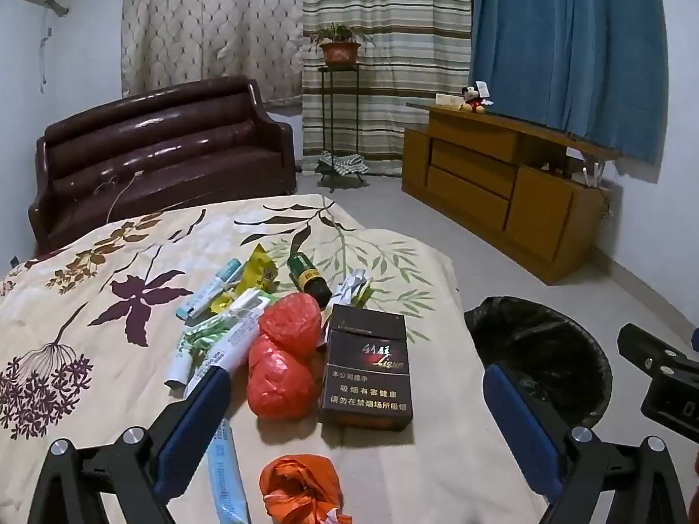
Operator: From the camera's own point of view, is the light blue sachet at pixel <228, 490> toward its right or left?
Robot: left
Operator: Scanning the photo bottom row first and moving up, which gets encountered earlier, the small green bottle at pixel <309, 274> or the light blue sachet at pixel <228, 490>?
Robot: the light blue sachet
